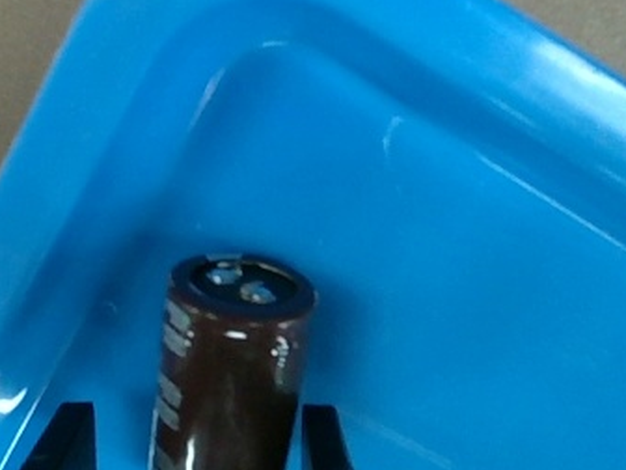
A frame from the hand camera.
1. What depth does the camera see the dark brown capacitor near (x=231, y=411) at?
About 13.8 cm
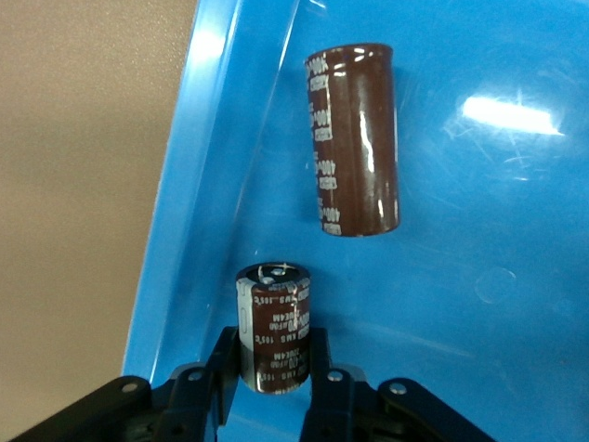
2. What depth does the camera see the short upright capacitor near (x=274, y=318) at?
About 13.3 cm
